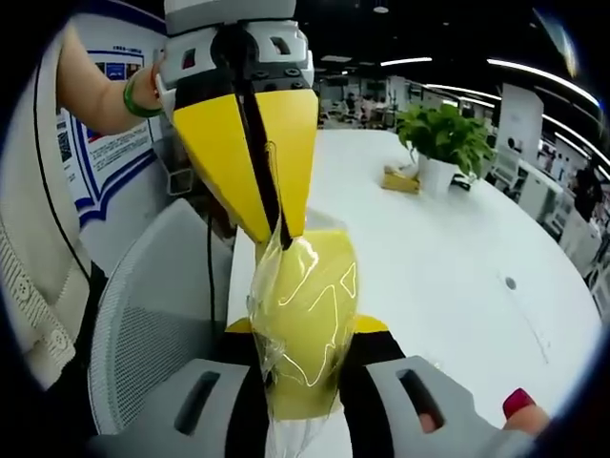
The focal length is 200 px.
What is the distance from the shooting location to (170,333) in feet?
0.665

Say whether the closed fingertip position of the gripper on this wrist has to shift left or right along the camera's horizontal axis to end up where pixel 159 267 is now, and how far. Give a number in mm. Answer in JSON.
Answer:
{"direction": "left", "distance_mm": 229}

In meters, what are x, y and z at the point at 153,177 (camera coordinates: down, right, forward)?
(-0.478, -1.533, 1.556)

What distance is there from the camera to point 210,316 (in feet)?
0.955

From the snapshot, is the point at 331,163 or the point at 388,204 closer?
the point at 388,204

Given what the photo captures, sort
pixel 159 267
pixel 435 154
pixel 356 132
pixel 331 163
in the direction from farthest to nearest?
pixel 356 132 → pixel 331 163 → pixel 435 154 → pixel 159 267

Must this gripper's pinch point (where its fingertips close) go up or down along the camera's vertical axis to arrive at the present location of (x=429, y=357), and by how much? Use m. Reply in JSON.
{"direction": "down", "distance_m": 0.140}

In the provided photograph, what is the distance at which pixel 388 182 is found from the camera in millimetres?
622

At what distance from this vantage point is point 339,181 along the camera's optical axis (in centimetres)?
69.0

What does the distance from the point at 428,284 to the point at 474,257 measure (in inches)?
7.14

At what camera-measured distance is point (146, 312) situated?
18.4 cm

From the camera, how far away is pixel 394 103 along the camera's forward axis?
4269mm

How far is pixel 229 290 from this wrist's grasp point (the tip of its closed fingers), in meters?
0.264

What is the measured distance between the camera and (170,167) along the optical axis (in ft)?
5.369

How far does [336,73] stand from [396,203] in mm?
5424

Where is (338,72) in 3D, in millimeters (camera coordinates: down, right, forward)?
(-4089, 859, 4177)

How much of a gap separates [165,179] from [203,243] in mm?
1958

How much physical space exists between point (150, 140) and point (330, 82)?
4.692 meters

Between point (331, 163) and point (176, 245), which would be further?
point (331, 163)

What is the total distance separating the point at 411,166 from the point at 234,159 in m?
0.706

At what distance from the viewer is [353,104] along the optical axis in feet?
15.065

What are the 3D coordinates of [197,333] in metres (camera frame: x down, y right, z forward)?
(0.169, -0.171, 0.249)

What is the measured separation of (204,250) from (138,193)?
1.703 m

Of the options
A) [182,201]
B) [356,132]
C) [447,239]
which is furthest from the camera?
[356,132]

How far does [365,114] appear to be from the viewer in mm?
4541

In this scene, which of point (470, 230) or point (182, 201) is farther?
point (470, 230)

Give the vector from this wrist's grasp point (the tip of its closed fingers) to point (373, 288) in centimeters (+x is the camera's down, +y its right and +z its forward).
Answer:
(5.5, 10.5, 20.1)
